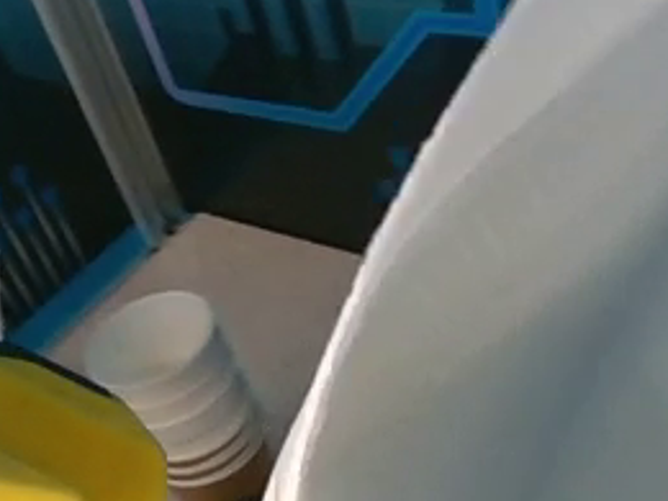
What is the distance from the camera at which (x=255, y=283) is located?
953 millimetres

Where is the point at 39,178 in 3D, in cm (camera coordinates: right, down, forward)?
(-29.5, -7.2, 98.9)

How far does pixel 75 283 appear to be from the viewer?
105.0 cm

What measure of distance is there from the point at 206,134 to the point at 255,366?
24.9 cm

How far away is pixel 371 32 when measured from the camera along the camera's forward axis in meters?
0.770

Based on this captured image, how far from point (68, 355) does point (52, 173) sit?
189 mm

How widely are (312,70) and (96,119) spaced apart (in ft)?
0.951

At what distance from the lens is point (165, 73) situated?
960 millimetres

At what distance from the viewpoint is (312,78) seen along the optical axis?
841mm

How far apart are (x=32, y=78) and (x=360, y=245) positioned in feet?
1.173

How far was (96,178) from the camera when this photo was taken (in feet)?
3.430

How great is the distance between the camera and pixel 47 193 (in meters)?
1.002

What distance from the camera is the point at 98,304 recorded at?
102.4cm

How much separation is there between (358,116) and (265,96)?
0.331 ft

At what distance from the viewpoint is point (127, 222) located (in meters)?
1.095

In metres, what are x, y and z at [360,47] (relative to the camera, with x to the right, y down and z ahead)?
(0.020, -0.160, 0.785)

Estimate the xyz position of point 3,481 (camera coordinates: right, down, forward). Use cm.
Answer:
(-6.8, 4.8, 20.7)
